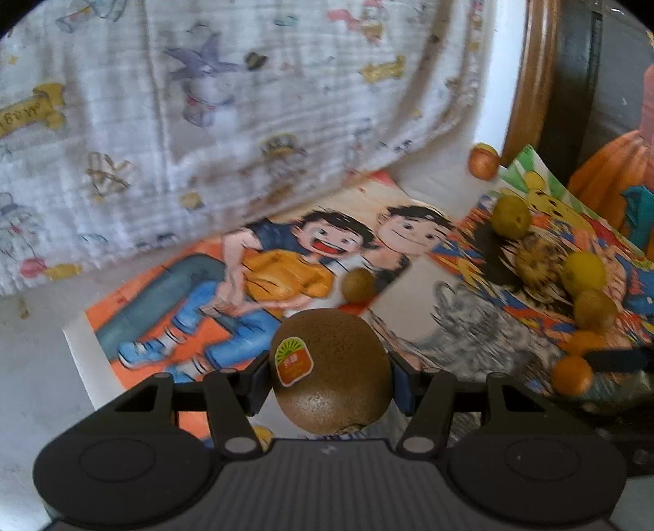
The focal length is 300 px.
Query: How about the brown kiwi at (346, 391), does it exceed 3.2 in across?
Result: no
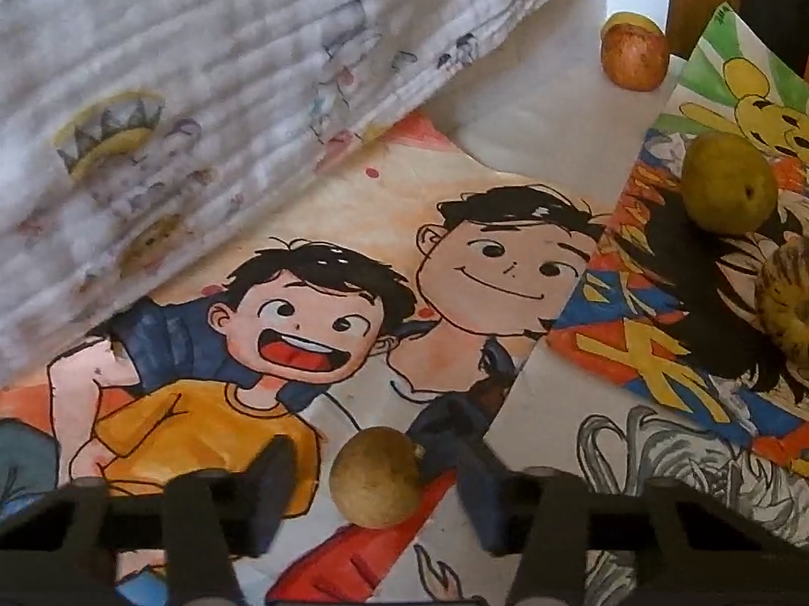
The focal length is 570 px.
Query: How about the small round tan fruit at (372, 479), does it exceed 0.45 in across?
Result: yes
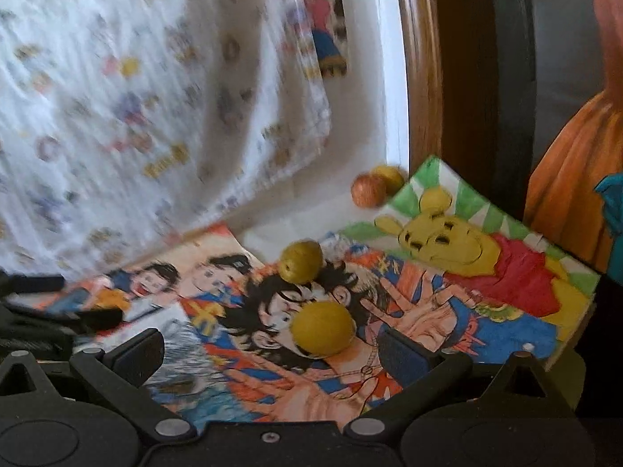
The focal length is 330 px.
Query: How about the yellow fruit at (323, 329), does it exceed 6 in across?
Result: no
